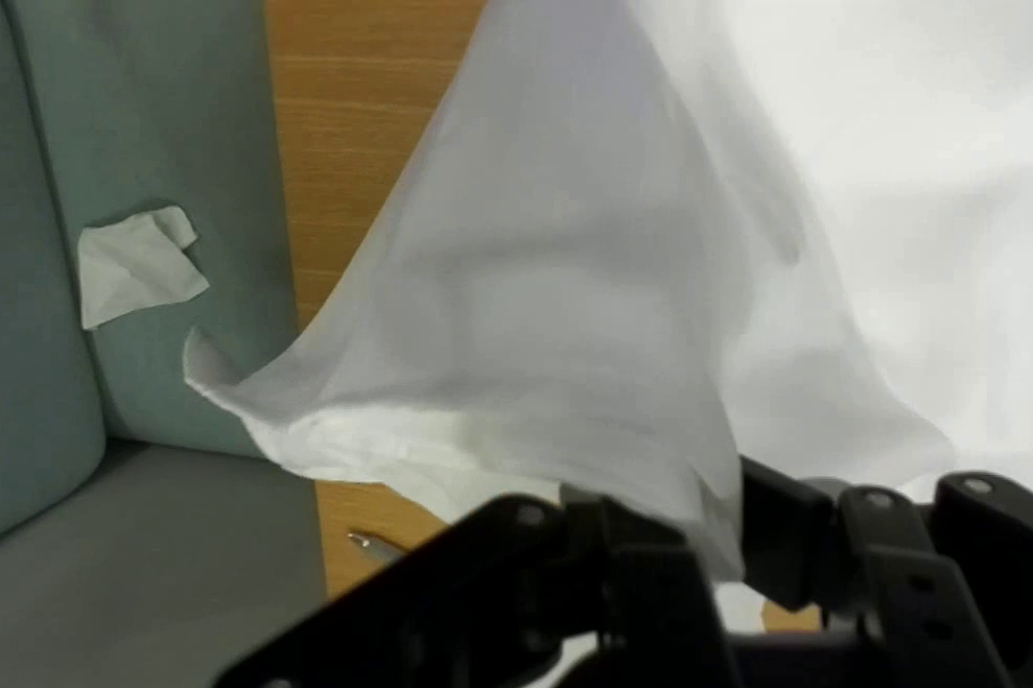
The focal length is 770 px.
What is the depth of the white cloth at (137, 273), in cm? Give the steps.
Real size ≈ 10.6 cm
Edges: (122, 221), (147, 307)
Size in pixels = √((147 - 122)² + (307 - 221)²) = 90 px
Depth = focal length × real size / size in pixels = 770 × 10.6 / 90 = 90.7 cm
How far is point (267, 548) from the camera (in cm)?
93.2
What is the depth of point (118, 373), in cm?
102.6
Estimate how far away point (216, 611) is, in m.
0.849
